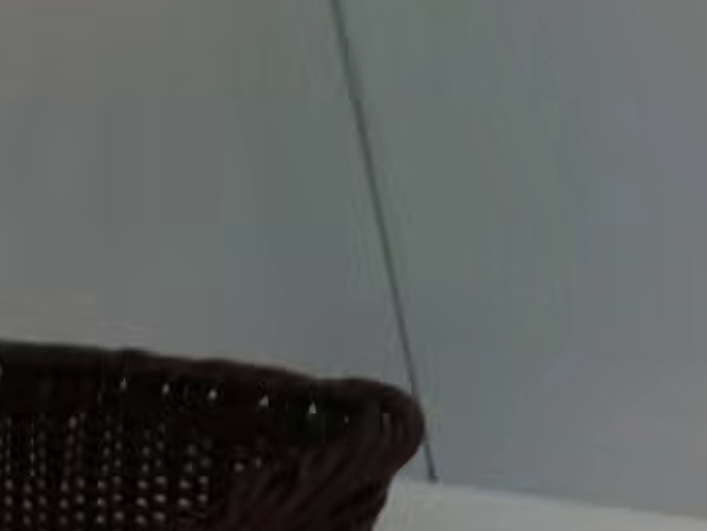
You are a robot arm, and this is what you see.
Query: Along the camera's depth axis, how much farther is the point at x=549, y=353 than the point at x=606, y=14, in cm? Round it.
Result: 7 cm
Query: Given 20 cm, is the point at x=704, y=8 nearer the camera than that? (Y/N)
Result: N
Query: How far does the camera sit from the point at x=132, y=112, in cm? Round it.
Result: 58 cm
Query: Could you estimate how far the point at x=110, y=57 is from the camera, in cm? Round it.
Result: 58 cm
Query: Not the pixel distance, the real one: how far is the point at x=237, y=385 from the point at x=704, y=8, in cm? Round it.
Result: 22 cm
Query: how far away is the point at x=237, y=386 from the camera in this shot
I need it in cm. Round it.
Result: 45 cm
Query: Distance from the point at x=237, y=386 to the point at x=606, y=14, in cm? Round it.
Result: 19 cm
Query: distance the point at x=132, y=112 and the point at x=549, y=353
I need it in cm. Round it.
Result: 24 cm
